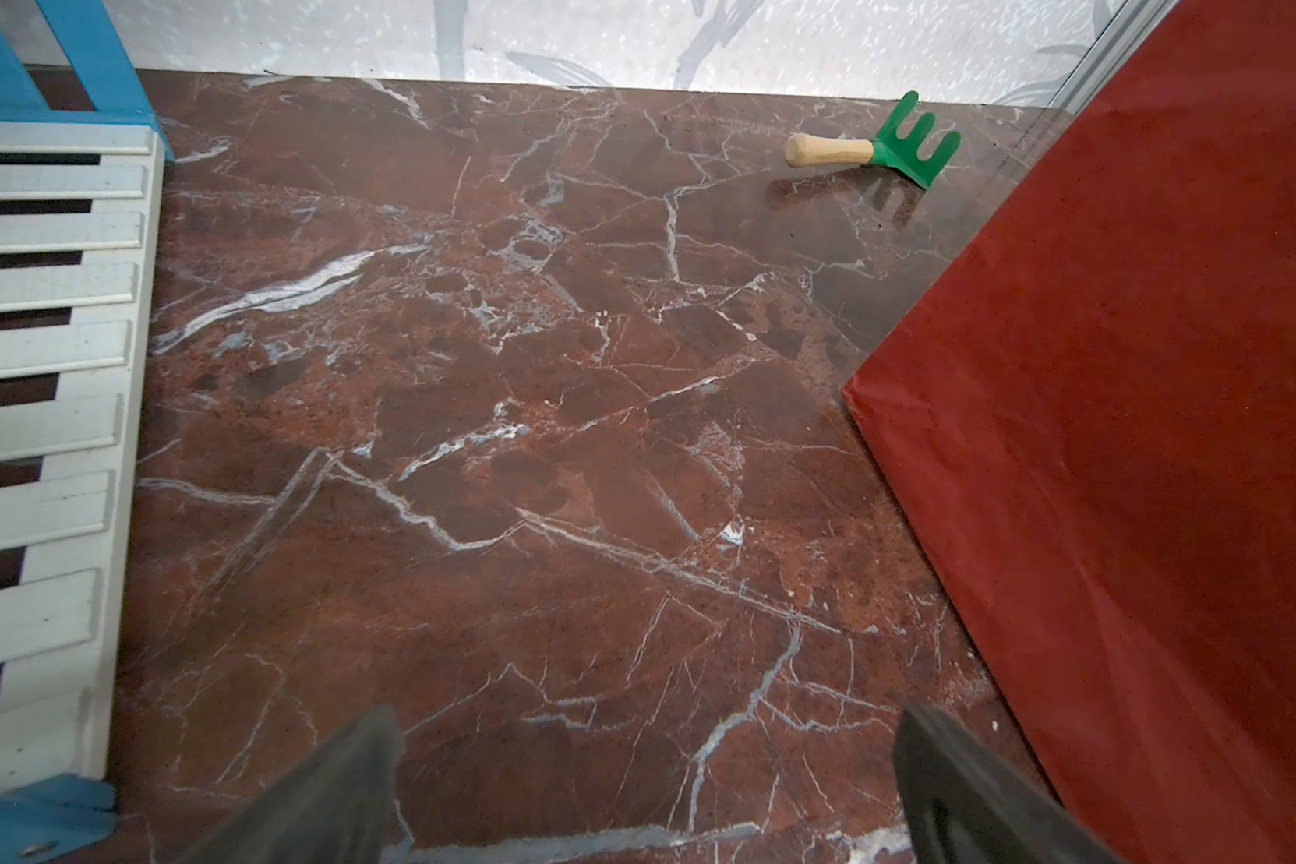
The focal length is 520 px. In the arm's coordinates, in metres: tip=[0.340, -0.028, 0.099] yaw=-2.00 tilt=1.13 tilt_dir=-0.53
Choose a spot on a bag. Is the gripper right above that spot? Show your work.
Bag: pixel (1155, 461)
Going straight down, the gripper lands at: (583, 789)
Offset right in the picture ≈ 0.163 m
Offset up in the picture ≈ 0.077 m
Picture right, in the arm's axes = (cos(yaw), sin(yaw)) = (cos(-2.00), sin(-2.00)) = (-0.416, -0.909)
Picture up, in the arm's axes = (-sin(yaw), cos(yaw)) = (0.909, -0.416)
Move = offset right · picture right + offset up · picture up = 0.163 · (-0.416, -0.909) + 0.077 · (0.909, -0.416) = (0.002, -0.180) m
Goal = tip + move = (0.340, -0.028) + (0.002, -0.180) = (0.342, -0.208) m
Distance to move = √(0.002² + (-0.180)²) = 0.180 m
Lined up (within 0.02 m)? 0.180 ≥ 0.02, so no
